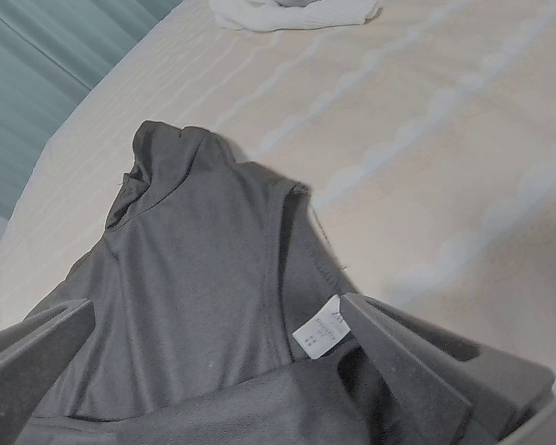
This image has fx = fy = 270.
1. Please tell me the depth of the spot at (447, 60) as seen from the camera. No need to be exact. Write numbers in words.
One hundred sixty-nine millimetres
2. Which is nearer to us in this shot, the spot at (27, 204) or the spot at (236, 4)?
The spot at (236, 4)
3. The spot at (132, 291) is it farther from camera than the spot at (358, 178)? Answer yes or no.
Yes
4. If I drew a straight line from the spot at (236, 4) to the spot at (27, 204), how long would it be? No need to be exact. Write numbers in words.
One thousand thirty-five millimetres
